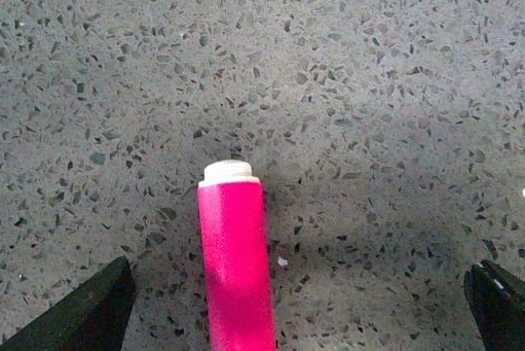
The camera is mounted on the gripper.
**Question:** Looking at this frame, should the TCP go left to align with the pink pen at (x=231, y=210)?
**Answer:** yes

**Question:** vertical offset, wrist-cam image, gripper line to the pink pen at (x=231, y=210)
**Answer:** Jog 0.7 inches up.

